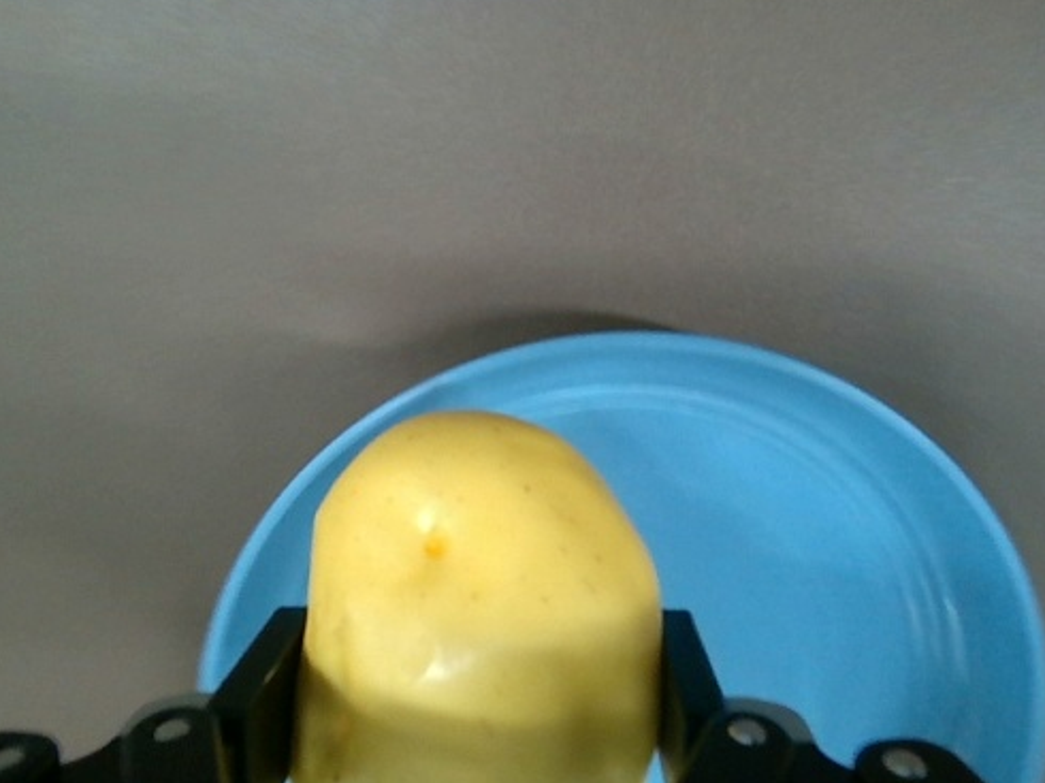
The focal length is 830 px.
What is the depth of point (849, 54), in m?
0.187
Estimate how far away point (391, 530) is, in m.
0.136
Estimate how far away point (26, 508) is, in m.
0.207
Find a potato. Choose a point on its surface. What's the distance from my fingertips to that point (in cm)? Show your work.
Where the fingertips would meet: pixel (488, 647), depth: about 16.4 cm
Potato: pixel (478, 700), depth: about 12.5 cm
Forward = object depth - fingertip depth = 12.5 - 16.4 = -3.9 cm
Right of the fingertips: about 0.1 cm
Down from the fingertips: about -0.6 cm
Distance = sqrt(forward^2 + right^2 + down^2) = sqrt((-3.9)^2 + 0.1^2 + (-0.6)^2) = 3.9 cm
